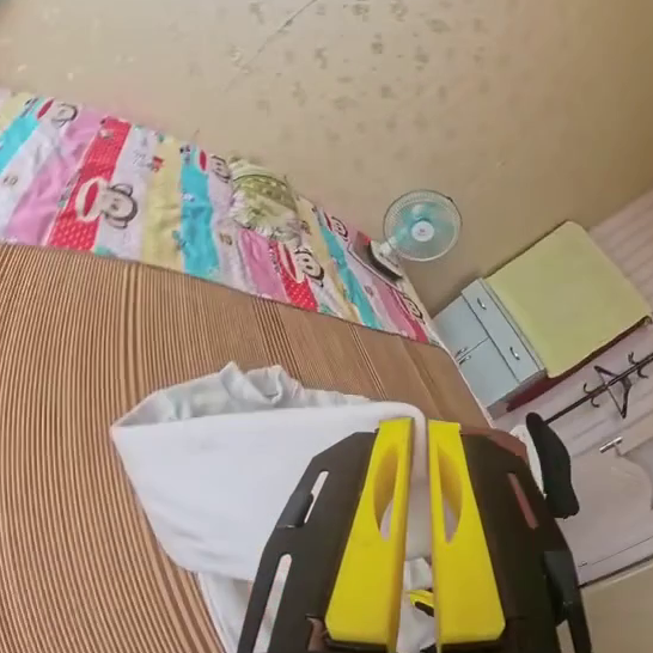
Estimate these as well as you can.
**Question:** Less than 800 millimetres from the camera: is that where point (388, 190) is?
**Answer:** No

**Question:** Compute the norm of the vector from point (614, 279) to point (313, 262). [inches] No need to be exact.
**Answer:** Approximately 88 inches

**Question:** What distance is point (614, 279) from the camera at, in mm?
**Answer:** Approximately 1951 millimetres

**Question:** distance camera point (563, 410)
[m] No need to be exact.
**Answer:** Approximately 2.07 metres

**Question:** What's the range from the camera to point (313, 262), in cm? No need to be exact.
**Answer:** Approximately 130 centimetres

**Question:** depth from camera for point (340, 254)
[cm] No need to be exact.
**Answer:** Approximately 157 centimetres

